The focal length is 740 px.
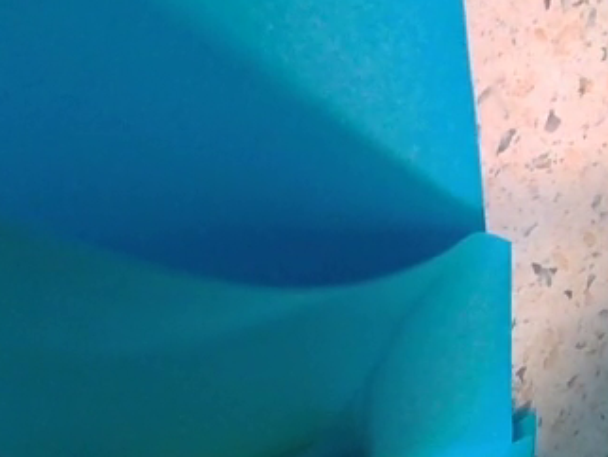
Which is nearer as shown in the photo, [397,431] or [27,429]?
[27,429]

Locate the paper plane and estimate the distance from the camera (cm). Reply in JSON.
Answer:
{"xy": [119, 152], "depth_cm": 6.0}

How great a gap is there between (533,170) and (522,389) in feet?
0.119

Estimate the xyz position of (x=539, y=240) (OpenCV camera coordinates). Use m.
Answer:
(0.033, 0.002, 0.101)

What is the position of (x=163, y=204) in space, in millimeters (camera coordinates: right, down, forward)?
(-12, -2, 63)

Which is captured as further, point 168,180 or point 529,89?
point 529,89

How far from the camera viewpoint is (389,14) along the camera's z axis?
7.1cm

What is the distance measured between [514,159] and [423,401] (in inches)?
1.30

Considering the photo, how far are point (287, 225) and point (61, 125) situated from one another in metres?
0.024

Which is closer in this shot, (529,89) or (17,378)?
(17,378)

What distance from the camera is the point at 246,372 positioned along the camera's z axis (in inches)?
2.94

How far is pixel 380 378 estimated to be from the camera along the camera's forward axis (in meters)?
0.087

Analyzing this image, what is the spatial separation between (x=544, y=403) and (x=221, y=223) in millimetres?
74

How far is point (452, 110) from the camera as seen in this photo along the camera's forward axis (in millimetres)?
81

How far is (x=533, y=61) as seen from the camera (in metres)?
0.088

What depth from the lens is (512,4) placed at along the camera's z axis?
0.272 feet

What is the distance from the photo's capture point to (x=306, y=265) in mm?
75

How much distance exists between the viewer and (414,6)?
0.073 metres
